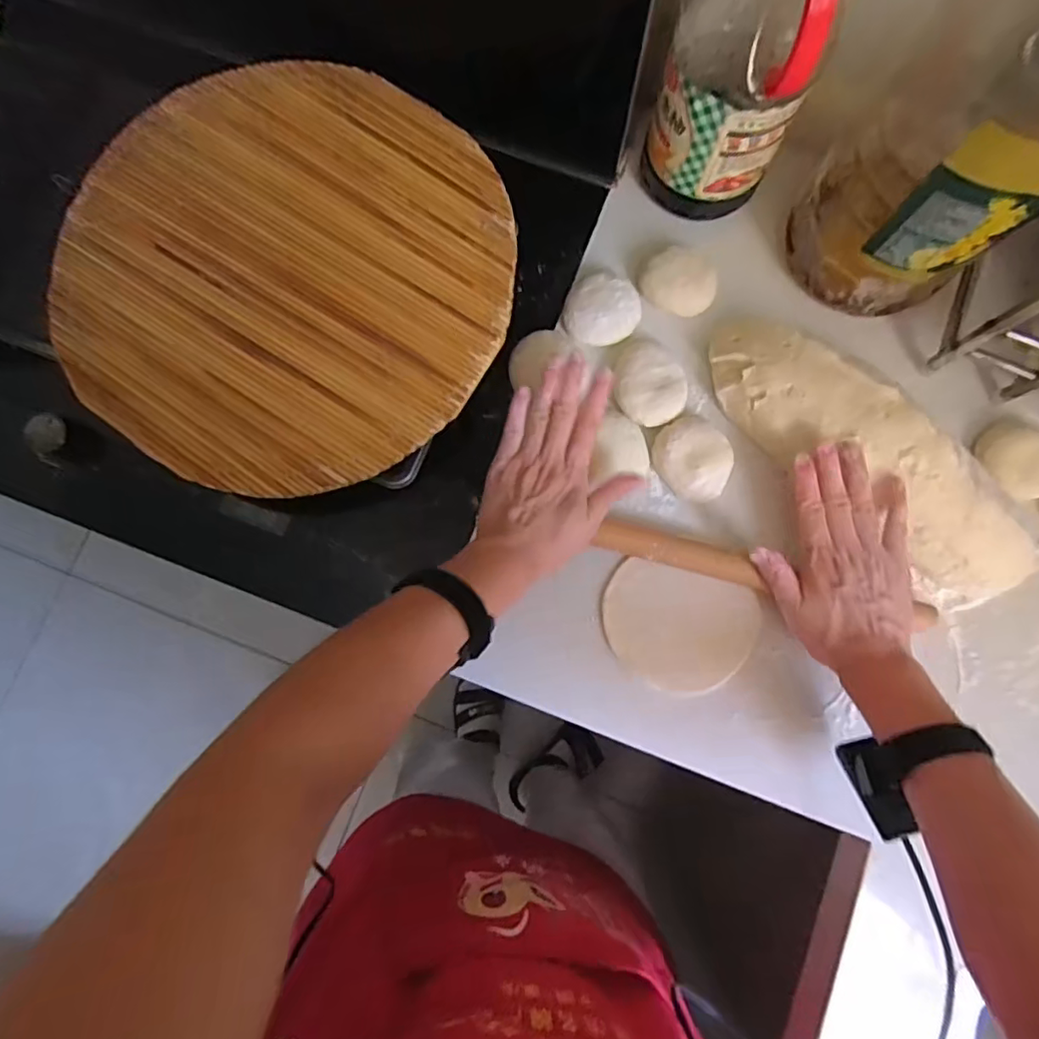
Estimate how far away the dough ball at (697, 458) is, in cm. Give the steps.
Edges: (693, 414), (693, 502)
True span ≈ 7.7 cm
Span in the image = 502 − 414 = 88 px
Focal length ≈ 590 px
Depth = focal length × true span / span in the image = 590 × 7.7 / 88 = 51.6 cm
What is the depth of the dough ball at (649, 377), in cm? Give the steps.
Edges: (649, 338), (649, 428)
True span ≈ 8.0 cm
Span in the image = 428 − 338 = 90 px
Depth = focal length × true span / span in the image = 590 × 8.0 / 90 = 52.4 cm
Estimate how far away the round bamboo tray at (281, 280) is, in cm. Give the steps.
Edges: (47, 286), (515, 286)
True span ≈ 39.8 cm
Span in the image = 515 − 47 = 468 px
Depth = focal length × true span / span in the image = 590 × 39.8 / 468 = 50.2 cm
